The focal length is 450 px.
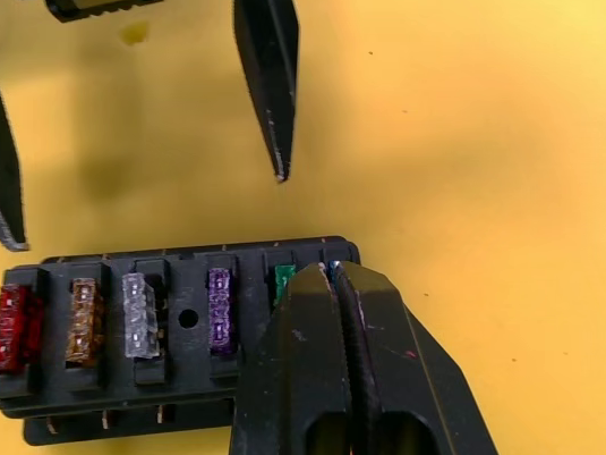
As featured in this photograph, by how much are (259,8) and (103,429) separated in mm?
119

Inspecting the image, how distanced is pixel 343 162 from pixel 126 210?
75 millimetres

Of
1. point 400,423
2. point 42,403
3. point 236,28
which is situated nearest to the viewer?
point 400,423

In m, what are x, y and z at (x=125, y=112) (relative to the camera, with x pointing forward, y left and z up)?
(0.161, 0.066, 0.042)

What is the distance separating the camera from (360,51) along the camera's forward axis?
0.555ft

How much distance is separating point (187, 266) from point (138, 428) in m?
0.044

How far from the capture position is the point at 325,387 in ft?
0.198

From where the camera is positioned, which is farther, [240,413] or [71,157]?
[71,157]

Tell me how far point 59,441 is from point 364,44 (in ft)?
0.537

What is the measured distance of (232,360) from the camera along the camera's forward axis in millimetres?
101

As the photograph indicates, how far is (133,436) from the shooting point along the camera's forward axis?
0.390 ft

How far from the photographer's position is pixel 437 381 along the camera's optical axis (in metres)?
0.064

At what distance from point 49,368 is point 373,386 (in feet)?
0.271

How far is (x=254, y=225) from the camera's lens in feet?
0.470

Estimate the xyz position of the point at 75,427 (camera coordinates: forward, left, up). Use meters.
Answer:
(0.110, 0.059, -0.051)

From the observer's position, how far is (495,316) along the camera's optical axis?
0.428 feet

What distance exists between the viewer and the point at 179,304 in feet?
0.354

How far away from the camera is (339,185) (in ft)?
0.484

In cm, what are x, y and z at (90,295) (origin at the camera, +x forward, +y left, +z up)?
(10.5, 5.2, -1.6)

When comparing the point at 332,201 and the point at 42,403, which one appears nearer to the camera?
the point at 42,403

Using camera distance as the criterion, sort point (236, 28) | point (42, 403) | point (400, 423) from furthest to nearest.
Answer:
point (236, 28) → point (42, 403) → point (400, 423)

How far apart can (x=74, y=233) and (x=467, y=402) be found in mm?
129
